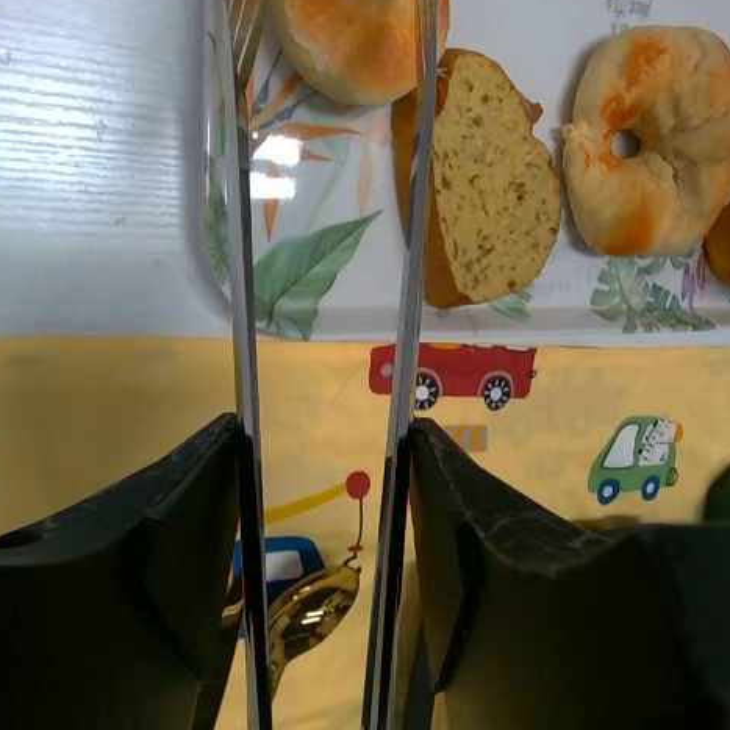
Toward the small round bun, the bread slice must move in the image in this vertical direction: up.
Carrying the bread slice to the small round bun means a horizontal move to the left in the frame.
